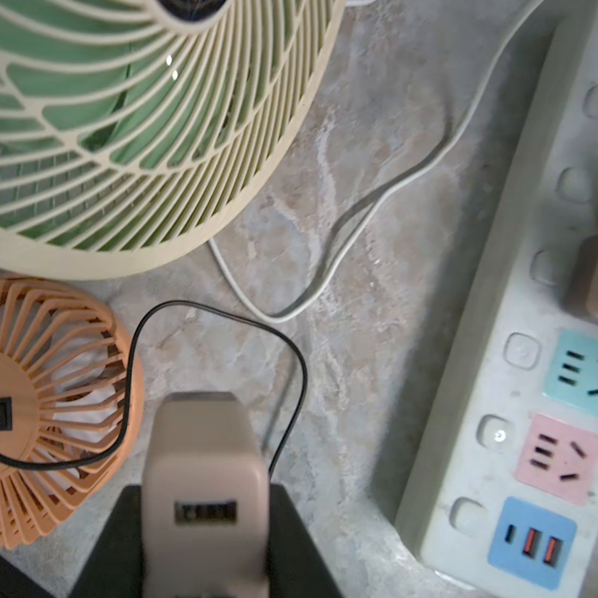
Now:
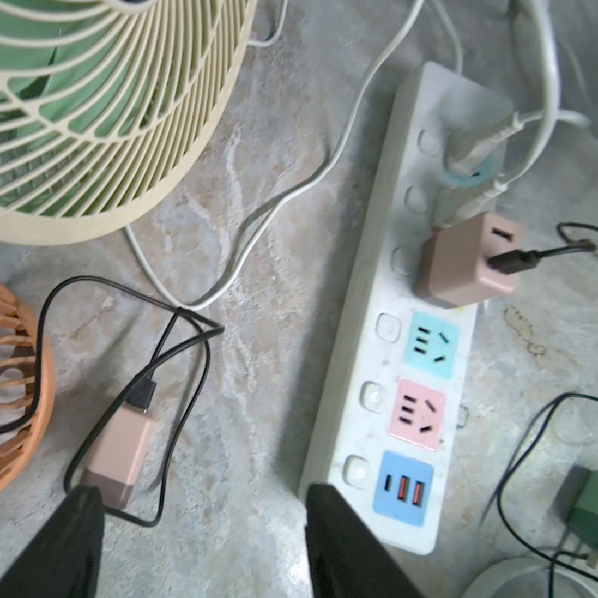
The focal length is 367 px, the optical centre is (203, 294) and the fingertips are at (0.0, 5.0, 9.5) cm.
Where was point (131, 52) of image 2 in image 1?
[202, 74]
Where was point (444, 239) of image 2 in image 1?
out of view
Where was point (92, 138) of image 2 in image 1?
[165, 170]
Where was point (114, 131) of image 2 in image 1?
[187, 157]
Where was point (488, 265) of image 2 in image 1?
out of view
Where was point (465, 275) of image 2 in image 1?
out of view
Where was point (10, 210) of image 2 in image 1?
[91, 251]
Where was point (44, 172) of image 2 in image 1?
[120, 212]
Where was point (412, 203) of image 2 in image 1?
[568, 189]
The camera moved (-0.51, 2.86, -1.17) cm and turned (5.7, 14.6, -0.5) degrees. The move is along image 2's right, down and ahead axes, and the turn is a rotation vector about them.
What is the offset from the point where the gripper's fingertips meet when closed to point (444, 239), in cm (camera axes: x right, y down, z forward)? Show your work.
In image 1: out of view, so can't triangulate
Estimated depth: about 21.9 cm
Right of the camera: about 14.4 cm
Down from the camera: about -3.1 cm
From the fingertips = (right, down, depth) - fingertips = (14.4, -3.1, 21.9) - (0.0, 5.0, 9.5) = (14.4, -8.1, 12.4) cm
Between the fingers? no
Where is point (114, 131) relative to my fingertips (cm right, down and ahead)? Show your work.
In image 1: (187, 157)
Lens distortion: small
Corrected for the turn = (187, 157) rotated by (-5.7, -14.6, 0.5) degrees = (93, 192)
Parallax in y = 192 - 131 = 61 px
Pixels from centre = 192 - 294 = -102 px
Depth = (focal length * move down - pixels from centre * move ahead) / parallax = (367 * 2.86 - (-102) * (-1.17)) / 61 = (1049.62 - 119.34) / 61 = 930.28 / 61 = 15.3 cm
Right of the camera: about -3.7 cm
Down from the camera: about -6.4 cm
From the fingertips = (right, down, depth) - fingertips = (-3.7, -6.4, 15.3) - (0.0, 5.0, 9.5) = (-3.7, -11.4, 5.8) cm
Between the fingers? no
